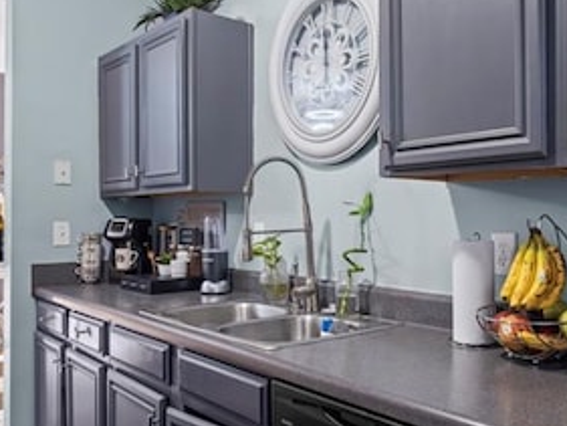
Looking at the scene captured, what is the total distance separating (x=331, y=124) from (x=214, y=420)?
43.1 inches

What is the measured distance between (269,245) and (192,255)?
581 mm

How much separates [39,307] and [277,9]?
1.83 meters

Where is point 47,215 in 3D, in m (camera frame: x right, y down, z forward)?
(-1.18, 0.01, 3.18)

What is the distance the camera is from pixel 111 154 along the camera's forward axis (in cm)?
318

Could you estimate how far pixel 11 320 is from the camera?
10.1ft

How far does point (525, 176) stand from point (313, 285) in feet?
2.88

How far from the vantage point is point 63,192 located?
10.6 ft

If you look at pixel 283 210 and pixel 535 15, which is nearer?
pixel 535 15

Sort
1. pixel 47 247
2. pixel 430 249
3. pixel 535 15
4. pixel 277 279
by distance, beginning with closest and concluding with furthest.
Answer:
1. pixel 535 15
2. pixel 430 249
3. pixel 277 279
4. pixel 47 247

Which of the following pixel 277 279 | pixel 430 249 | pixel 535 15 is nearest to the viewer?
pixel 535 15

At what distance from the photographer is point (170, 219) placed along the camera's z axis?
331cm

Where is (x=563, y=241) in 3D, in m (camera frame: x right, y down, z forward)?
(0.73, 0.07, 1.52)

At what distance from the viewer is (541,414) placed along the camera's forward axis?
1.03 metres

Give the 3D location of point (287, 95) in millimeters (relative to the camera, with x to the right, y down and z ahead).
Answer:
(23, -471, 2431)

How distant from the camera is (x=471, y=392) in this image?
1168 mm

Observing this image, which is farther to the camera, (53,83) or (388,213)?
(53,83)

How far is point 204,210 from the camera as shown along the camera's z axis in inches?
118

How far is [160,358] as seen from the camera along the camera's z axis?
6.38 feet

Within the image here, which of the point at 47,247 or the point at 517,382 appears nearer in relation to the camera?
the point at 517,382

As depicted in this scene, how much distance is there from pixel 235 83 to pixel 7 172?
4.12 ft

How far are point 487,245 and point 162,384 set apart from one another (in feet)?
3.55

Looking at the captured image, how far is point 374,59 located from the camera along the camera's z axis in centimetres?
204
